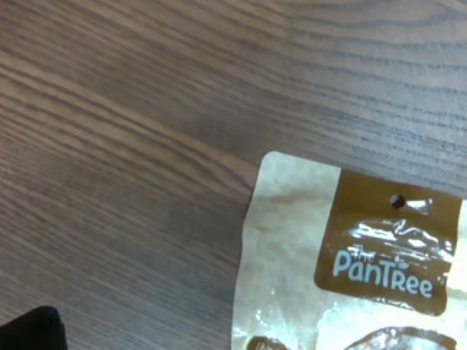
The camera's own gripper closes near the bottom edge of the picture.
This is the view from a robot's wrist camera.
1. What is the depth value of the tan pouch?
243 millimetres
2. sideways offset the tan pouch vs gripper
right 41 millimetres
